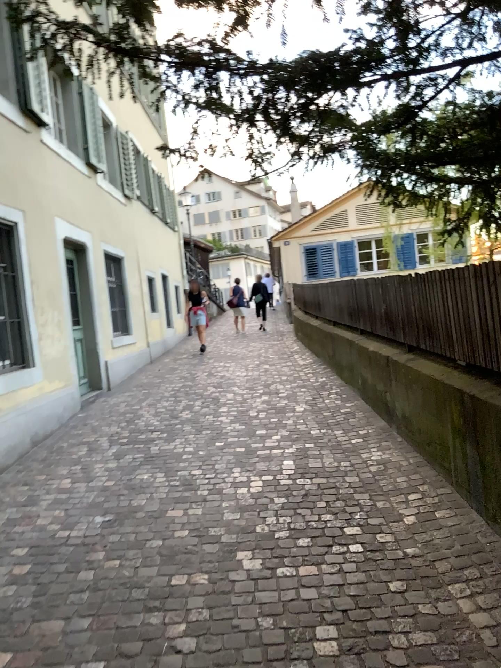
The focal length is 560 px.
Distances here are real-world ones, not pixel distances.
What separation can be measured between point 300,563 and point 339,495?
2.85ft

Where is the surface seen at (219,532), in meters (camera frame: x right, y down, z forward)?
(-0.18, 1.20, 3.24)

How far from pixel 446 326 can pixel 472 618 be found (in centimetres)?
181

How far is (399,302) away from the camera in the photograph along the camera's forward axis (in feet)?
14.8

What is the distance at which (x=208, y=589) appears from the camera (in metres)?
2.64

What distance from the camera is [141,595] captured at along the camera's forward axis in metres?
2.65

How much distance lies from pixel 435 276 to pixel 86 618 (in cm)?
278

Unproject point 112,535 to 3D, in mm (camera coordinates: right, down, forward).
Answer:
(-814, 1236, 3295)

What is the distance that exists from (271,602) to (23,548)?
5.09 feet

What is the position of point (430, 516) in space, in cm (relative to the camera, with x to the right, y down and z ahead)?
(104, 109, 318)

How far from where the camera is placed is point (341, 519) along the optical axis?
3277mm

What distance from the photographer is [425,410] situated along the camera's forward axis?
3973 mm

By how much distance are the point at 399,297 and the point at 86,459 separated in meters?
2.95

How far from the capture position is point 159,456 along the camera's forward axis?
4711mm

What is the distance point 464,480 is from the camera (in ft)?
10.8

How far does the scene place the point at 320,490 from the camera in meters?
3.73

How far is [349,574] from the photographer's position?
269 cm
